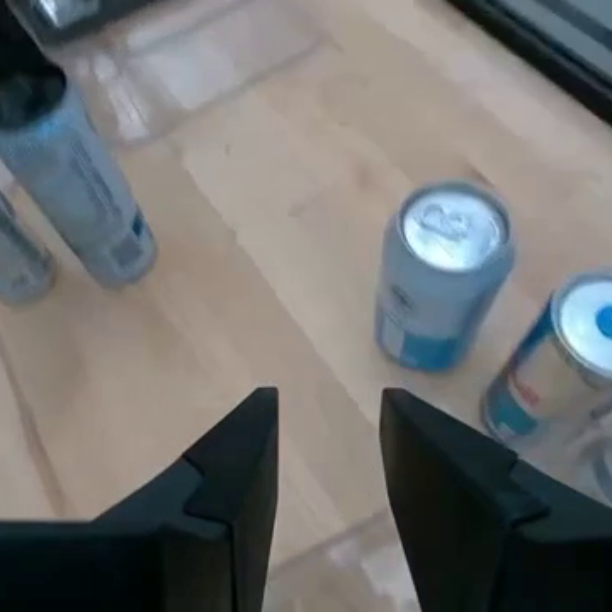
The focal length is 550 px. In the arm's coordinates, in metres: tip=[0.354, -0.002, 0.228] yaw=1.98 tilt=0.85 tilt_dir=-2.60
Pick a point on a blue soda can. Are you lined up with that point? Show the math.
Blue soda can: pixel (449, 249)
Going straight down, the gripper lands at: (357, 531)
Offset right in the picture ~ 0.052 m
Offset up in the picture ~ 0.113 m
Picture right, in the arm's axes = (cos(yaw), sin(yaw)) = (cos(1.98), sin(1.98)) = (-0.398, 0.917)
Picture up, in the arm's axes = (-sin(yaw), cos(yaw)) = (-0.917, -0.398)
Move = offset right * picture right + offset up * picture up = 0.052 * (-0.398, 0.917) + 0.113 * (-0.917, -0.398) = (-0.124, 0.003) m
New position = tip + move = (0.354, -0.002) + (-0.124, 0.003) = (0.230, 0.001) m
Length of the move = sqrt((-0.124)**2 + 0.003**2) = 0.124 m
Lined up (within 0.02 m)? 0.124 >= 0.02, so no
